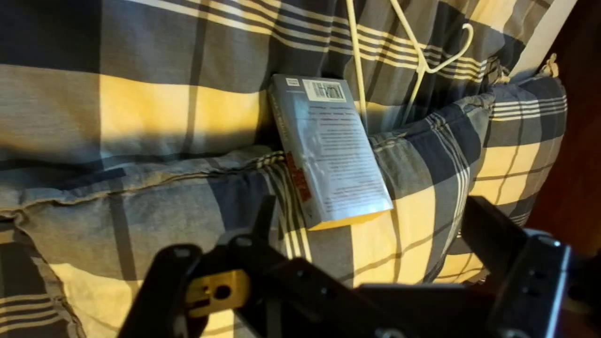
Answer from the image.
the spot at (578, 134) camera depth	96.6 centimeters
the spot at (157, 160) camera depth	33.6 centimeters
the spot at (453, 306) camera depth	8.8 centimeters
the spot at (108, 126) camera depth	29.6 centimeters
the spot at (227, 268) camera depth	11.3 centimeters
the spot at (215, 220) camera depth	29.7 centimeters
